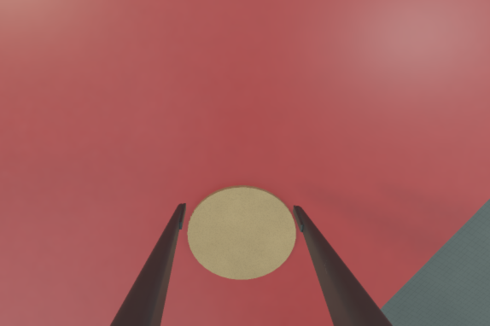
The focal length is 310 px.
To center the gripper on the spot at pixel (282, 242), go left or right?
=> right
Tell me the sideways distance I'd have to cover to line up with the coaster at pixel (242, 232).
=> right 0.9 centimetres
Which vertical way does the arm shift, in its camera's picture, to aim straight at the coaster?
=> down
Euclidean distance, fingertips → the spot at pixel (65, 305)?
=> 27.3 centimetres
